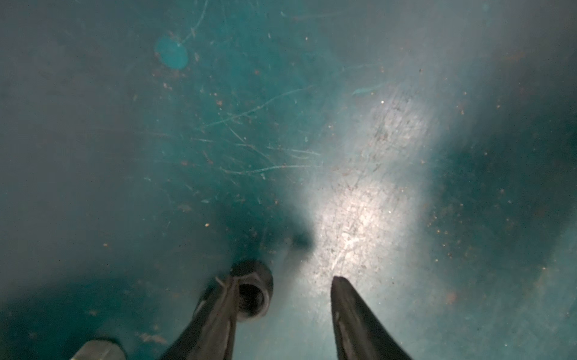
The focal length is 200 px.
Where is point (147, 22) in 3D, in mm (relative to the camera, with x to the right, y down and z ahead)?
(-60, -62, 83)

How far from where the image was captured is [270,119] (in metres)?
0.096

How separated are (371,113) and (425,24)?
4.6 cm

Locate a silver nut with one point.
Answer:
[99,350]

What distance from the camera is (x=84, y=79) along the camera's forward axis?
0.084m

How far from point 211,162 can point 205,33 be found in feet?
0.174

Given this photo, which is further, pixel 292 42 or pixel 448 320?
pixel 448 320

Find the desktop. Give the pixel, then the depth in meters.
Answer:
(281, 124), 0.097 meters

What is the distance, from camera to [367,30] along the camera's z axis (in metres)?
0.093

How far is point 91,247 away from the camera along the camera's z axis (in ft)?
0.319

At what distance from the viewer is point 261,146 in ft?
0.320

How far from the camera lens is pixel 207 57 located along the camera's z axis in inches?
3.46

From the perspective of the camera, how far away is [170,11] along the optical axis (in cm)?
8.3

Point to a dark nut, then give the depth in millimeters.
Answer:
(253, 293), 106 millimeters

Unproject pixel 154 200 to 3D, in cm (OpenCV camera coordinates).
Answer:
(-6.4, 0.9, 9.7)

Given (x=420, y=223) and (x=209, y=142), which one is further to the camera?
(x=420, y=223)

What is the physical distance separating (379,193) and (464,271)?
0.074m

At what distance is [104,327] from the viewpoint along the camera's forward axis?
0.346ft
